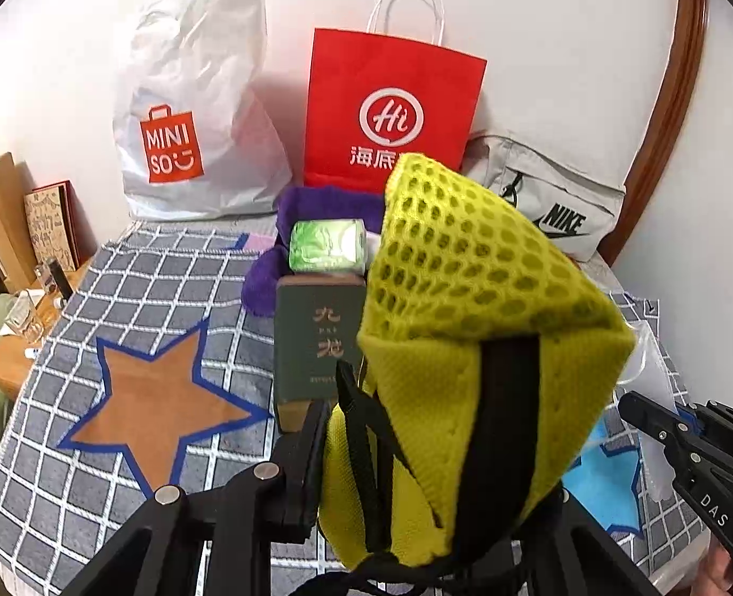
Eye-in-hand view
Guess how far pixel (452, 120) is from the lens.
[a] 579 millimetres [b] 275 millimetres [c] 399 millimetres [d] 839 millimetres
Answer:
c
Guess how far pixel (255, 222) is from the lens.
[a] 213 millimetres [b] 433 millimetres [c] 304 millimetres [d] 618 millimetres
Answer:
b
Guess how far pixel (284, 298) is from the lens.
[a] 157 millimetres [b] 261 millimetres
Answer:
b
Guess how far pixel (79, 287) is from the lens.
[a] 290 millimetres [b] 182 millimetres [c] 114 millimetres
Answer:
a
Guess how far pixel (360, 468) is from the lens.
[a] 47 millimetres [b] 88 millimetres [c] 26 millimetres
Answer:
b
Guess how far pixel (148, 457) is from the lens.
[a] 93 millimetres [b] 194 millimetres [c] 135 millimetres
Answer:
b
